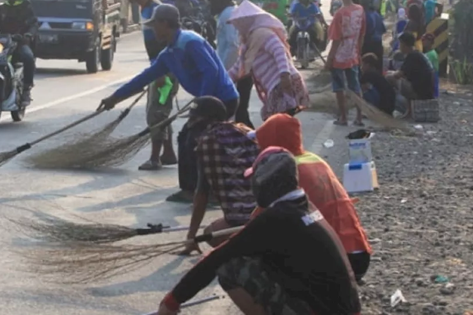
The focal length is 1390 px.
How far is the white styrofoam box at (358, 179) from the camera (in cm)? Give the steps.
Opposite edges: (342, 177), (377, 177)
Real size ≈ 28.6 cm
Apparent size = 377 − 342 = 35 px
Distance = focal length × real size ÷ apparent size = 1390 × 28.6 ÷ 35 = 1135.8 cm
